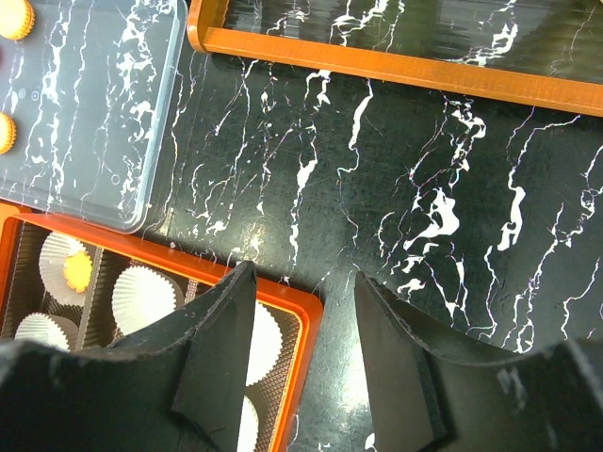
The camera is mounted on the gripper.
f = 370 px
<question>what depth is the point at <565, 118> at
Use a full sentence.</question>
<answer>Measured from the camera, the point at <565, 118> is 28.2 centimetres away.</answer>
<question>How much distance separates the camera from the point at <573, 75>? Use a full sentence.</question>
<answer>In this image, the depth of the point at <573, 75> is roughly 28.0 centimetres.</answer>
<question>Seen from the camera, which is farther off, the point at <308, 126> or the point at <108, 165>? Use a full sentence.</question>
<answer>Of the point at <308, 126> and the point at <108, 165>, the one farther from the camera is the point at <108, 165>.</answer>
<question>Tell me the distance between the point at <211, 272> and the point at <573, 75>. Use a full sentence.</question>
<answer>The distance separating the point at <211, 272> and the point at <573, 75> is roughly 33.0 centimetres.</answer>
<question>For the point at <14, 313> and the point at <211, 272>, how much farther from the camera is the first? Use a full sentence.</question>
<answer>With the point at <211, 272> set to zero depth, the point at <14, 313> sits at 6.2 centimetres.</answer>
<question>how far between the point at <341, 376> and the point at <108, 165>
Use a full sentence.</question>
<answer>The segment joining the point at <341, 376> and the point at <108, 165> has a length of 32.3 centimetres.</answer>
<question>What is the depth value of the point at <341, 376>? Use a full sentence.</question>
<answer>The point at <341, 376> is at a depth of 33.0 centimetres.</answer>
